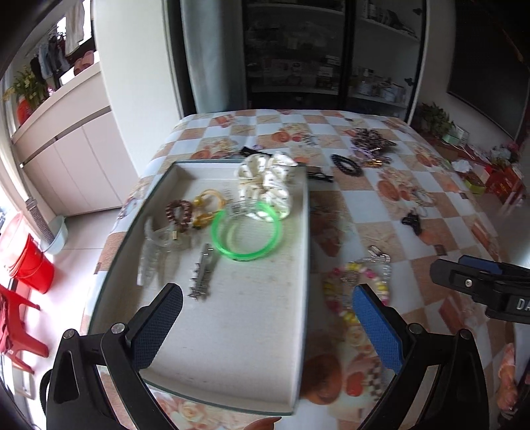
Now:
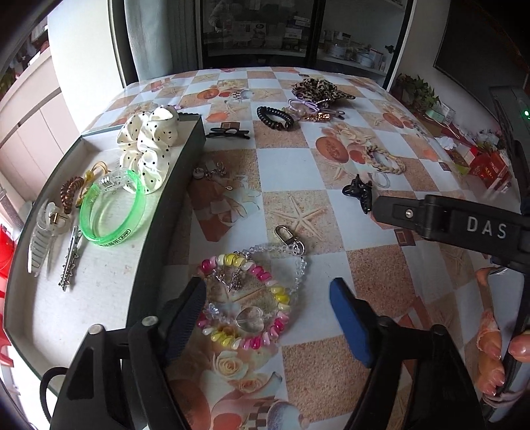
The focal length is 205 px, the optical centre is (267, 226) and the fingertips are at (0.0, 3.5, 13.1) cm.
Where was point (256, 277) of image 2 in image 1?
[367, 276]
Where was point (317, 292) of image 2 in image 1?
[398, 285]
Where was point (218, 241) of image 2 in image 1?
[335, 256]
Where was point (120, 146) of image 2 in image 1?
[238, 179]
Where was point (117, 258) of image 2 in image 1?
[258, 271]
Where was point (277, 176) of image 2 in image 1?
[360, 212]
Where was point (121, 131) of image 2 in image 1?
[238, 167]
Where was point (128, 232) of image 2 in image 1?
[271, 250]
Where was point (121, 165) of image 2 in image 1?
[244, 196]
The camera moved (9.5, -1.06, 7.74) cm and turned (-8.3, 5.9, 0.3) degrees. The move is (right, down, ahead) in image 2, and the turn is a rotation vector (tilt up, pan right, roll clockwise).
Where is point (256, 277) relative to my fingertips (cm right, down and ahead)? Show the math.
In image 1: (367, 276)
Lens distortion: too large to triangulate
Depth by eye ≈ 13.5 cm
Right of the camera = (x - centre x) · depth / focal length = (256 - 267) · 13.5 / 205 = -0.7 cm
Down from the camera = (y - centre y) · depth / focal length = (277 - 226) · 13.5 / 205 = 3.4 cm
From the fingertips = (right, down, depth) - fingertips = (-0.7, 3.4, 13.5) - (0.0, 3.5, 13.1) = (-0.7, -0.1, 0.4) cm
Between the fingers? yes
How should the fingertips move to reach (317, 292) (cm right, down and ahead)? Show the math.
In image 1: (398, 285)
Lens distortion: too large to triangulate
Depth by eye ≈ 14.3 cm
Right of the camera ≈ 3.7 cm
Down from the camera ≈ 5.0 cm
From the fingertips = (right, down, depth) - fingertips = (3.7, 5.0, 14.3) - (0.0, 3.5, 13.1) = (3.7, 1.5, 1.2) cm
Between the fingers? maybe
